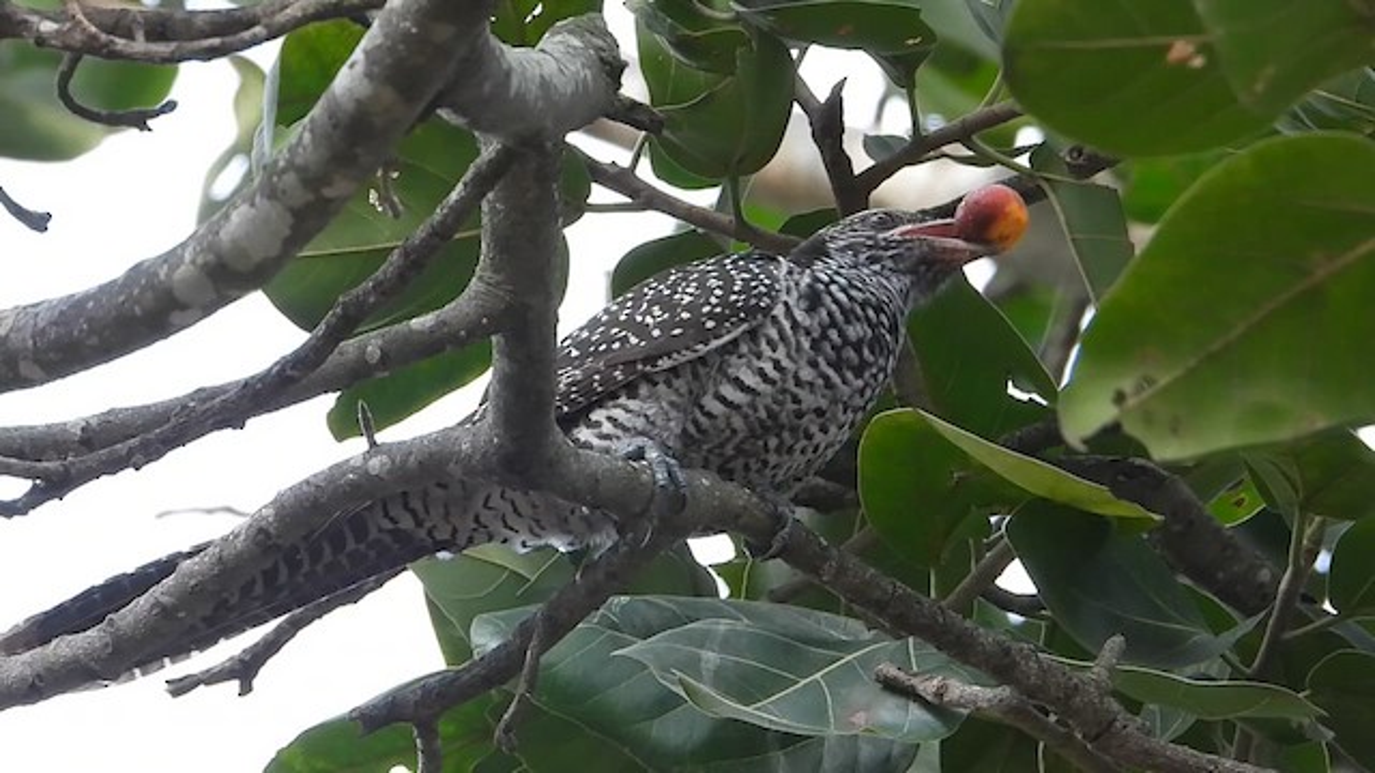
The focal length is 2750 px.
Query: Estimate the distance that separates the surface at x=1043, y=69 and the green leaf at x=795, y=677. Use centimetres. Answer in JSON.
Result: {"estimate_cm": 37.5}
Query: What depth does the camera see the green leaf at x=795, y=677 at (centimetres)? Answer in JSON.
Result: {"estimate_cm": 109.7}
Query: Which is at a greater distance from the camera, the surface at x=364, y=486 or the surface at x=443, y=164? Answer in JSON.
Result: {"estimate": "surface at x=443, y=164"}
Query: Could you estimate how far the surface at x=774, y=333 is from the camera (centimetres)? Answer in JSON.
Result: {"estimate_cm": 136.6}
